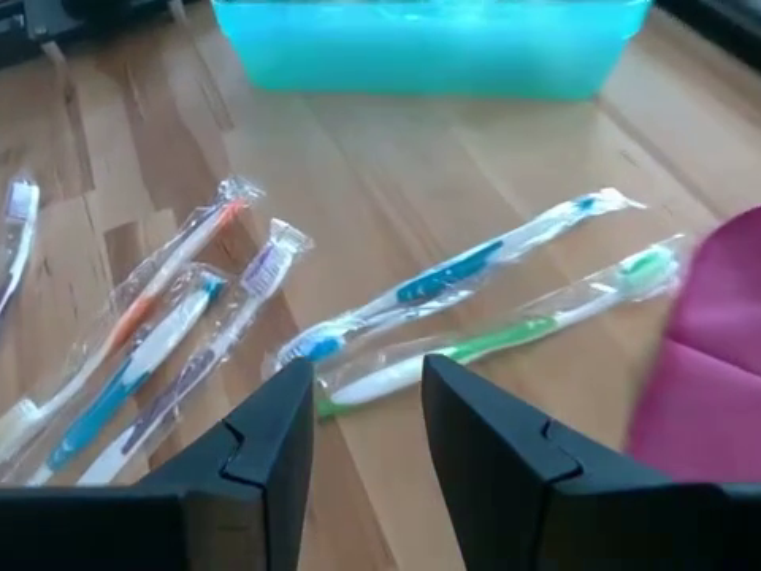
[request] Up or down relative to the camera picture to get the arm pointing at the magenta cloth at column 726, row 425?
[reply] down
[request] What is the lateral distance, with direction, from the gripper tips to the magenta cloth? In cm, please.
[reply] 15.4 cm to the right
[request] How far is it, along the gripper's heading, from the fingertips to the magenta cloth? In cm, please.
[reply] 8.1 cm
